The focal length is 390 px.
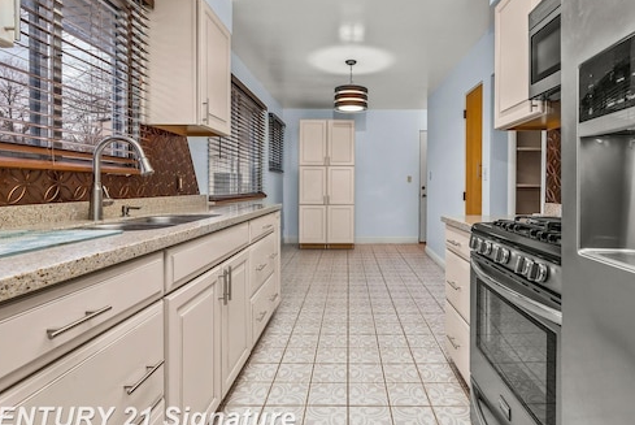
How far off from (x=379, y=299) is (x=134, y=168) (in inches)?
93.1

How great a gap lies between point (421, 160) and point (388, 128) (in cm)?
84

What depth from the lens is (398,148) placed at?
276 inches

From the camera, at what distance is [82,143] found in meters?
1.92

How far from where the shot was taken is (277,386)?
2.16 meters

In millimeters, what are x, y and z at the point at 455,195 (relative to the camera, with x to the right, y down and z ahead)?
(1654, -206, 4549)

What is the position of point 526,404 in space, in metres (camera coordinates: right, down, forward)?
(0.66, 0.60, 1.21)

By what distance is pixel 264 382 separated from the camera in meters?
2.20

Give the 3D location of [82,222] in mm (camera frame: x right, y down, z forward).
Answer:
(-957, 36, 1720)

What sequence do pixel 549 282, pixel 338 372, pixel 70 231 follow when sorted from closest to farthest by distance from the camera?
pixel 549 282, pixel 70 231, pixel 338 372

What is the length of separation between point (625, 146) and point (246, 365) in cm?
221

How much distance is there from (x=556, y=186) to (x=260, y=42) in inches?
120

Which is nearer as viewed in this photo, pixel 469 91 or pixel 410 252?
pixel 469 91

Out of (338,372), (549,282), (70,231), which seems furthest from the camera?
(338,372)

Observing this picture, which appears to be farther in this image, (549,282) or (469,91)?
(469,91)

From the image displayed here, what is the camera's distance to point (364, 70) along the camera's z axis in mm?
4736

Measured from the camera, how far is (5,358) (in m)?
0.73

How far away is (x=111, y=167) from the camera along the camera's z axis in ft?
7.12

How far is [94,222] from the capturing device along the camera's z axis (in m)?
1.74

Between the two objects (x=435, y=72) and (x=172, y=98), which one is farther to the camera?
(x=435, y=72)

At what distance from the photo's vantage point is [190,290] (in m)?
1.49

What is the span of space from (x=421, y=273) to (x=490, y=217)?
243 cm

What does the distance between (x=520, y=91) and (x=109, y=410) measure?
6.84 ft
